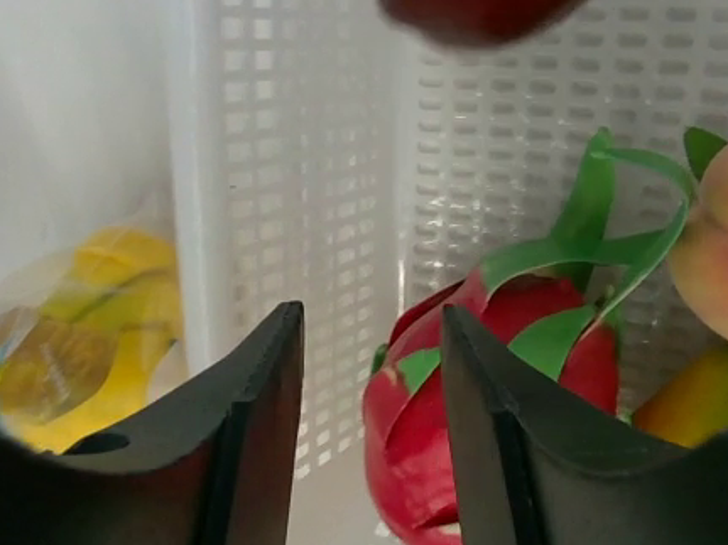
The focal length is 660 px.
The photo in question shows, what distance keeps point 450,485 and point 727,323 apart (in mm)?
102

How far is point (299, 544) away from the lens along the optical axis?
11.51 inches

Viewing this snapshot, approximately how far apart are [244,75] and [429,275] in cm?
13.0

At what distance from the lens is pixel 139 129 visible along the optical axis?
36.1 cm

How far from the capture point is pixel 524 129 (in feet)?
0.881

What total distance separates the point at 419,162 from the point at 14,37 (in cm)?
26.2

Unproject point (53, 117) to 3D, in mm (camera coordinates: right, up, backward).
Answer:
(-183, 91, -386)

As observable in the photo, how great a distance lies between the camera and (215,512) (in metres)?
0.072

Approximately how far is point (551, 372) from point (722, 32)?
0.138 m

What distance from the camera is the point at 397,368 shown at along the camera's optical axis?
9.11 inches

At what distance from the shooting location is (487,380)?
0.099 metres

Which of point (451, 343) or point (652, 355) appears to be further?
point (652, 355)

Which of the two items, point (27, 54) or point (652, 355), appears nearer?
point (652, 355)

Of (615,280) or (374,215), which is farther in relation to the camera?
(374,215)

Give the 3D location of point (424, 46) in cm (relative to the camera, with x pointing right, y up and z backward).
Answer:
(2.6, 9.6, -27.6)

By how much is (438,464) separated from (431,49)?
0.167 meters

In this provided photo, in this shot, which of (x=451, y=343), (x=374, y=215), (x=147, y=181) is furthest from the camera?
(x=147, y=181)

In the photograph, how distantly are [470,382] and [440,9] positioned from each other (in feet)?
0.464

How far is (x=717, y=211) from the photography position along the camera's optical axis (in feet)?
0.639

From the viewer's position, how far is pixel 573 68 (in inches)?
9.97

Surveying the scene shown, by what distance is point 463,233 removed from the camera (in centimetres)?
29.4

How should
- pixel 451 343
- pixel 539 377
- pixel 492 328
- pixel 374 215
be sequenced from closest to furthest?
1. pixel 539 377
2. pixel 451 343
3. pixel 492 328
4. pixel 374 215

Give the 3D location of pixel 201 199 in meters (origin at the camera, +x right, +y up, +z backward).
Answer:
(-0.055, 0.025, -0.224)
